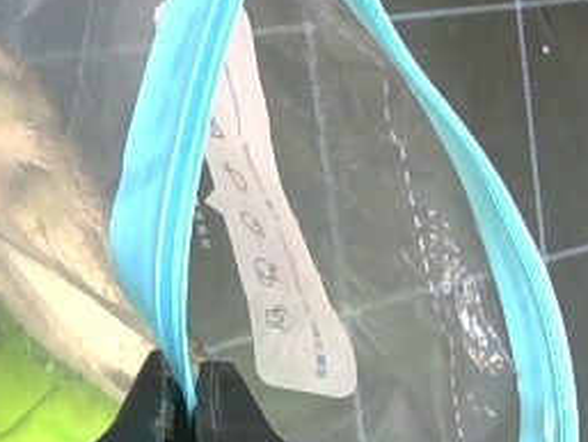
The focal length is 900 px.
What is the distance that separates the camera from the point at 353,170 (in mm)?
362

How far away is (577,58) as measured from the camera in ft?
1.334

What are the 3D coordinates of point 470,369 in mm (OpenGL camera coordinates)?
(73, -63, -384)

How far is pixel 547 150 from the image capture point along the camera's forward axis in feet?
1.308

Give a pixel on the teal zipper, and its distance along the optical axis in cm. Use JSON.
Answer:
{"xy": [191, 106], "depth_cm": 12.8}

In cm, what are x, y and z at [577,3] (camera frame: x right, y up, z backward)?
(12.2, 9.4, -40.6)

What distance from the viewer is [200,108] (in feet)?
0.423

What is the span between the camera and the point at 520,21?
0.389m

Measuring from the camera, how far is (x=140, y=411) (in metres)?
0.113

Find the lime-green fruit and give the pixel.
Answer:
(10, 420)

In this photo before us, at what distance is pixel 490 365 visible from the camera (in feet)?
1.270

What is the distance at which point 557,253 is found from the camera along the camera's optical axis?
404 mm
